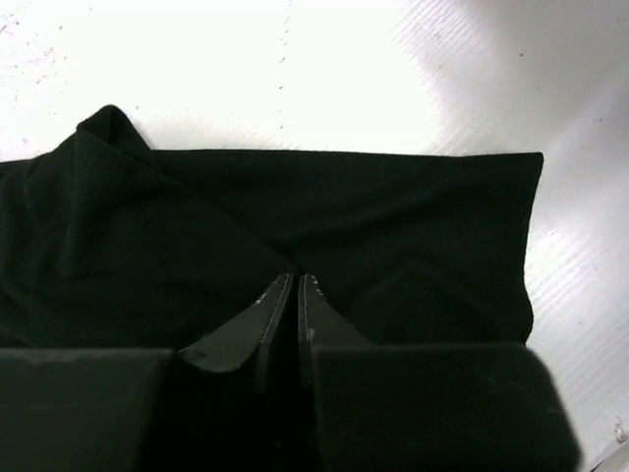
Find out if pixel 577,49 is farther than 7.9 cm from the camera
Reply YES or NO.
YES
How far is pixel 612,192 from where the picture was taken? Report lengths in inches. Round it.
6
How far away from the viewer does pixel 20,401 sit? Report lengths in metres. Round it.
0.03
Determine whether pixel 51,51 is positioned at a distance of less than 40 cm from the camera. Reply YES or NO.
YES
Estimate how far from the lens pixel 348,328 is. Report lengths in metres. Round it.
0.09
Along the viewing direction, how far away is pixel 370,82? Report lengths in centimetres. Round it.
16
